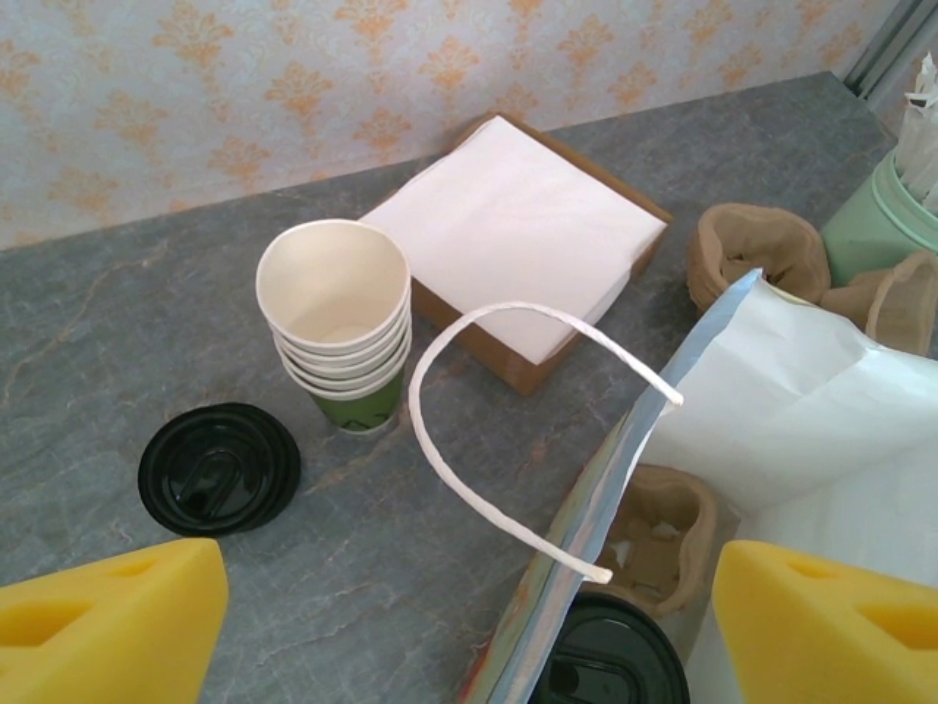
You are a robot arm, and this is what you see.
Picture this frame reflected across its horizontal center line. On which side of the takeout coffee, left or right, does the loose black lid land? -> left
If you average the pixel positions of the takeout coffee and the loose black lid, is the result to the left or right of the loose black lid? -> right
If a cord tied at the lens exactly reached the takeout coffee, would it be too short for the loose black lid? -> yes
A robot must reject the incorrect claim about distance to the camera. Which does it reject: the loose black lid is nearer or the takeout coffee is nearer? -> the loose black lid is nearer
